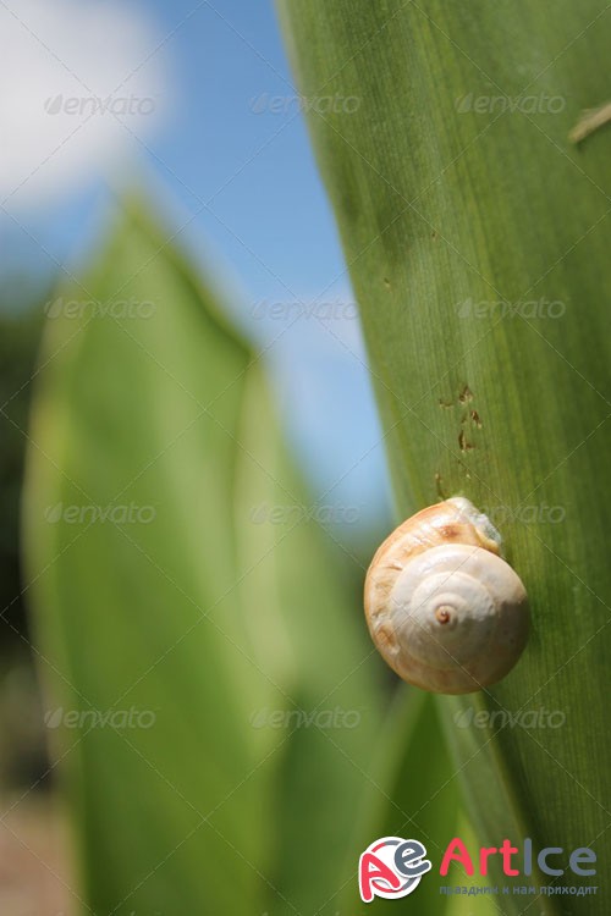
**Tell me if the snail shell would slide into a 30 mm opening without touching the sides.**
yes

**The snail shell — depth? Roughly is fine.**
116 mm

